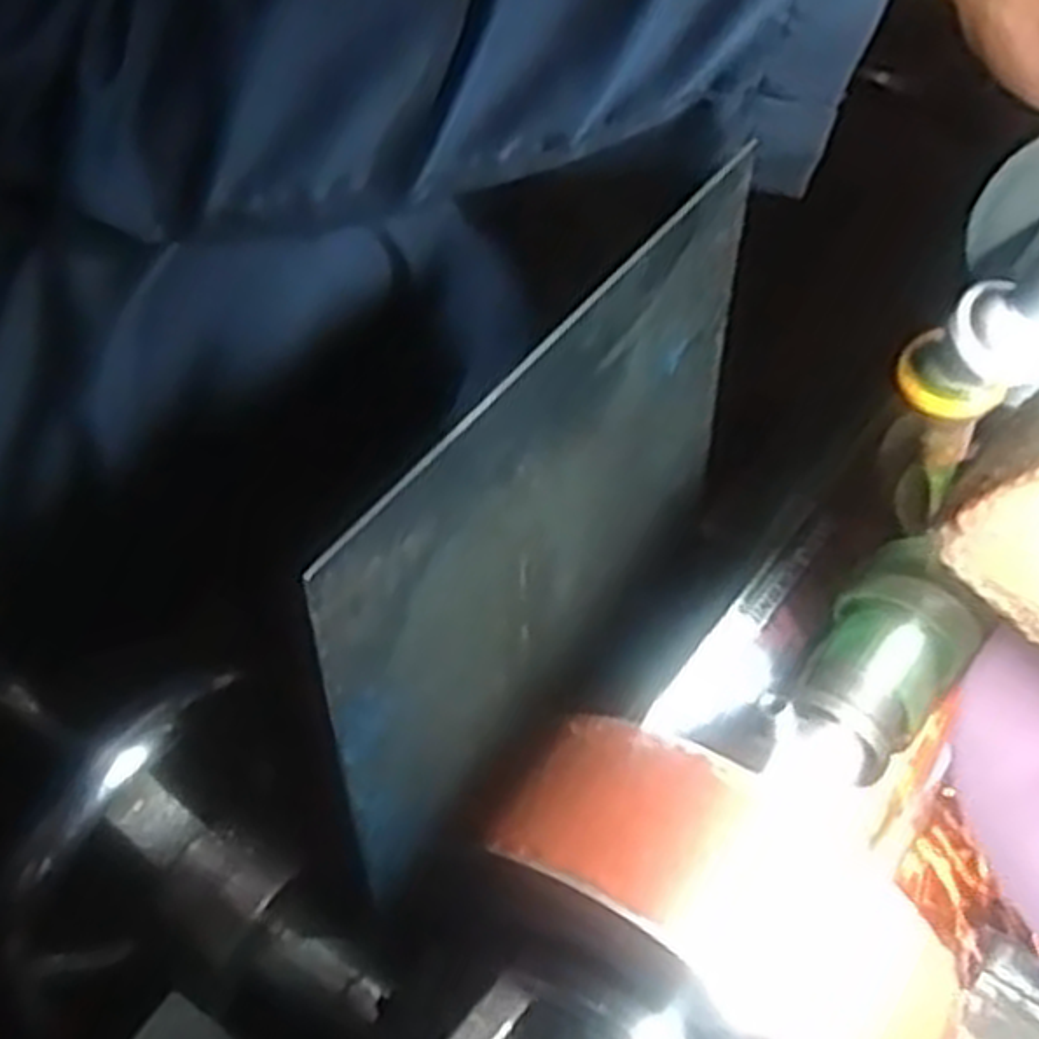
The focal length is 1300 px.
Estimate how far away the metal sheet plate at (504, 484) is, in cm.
34.7
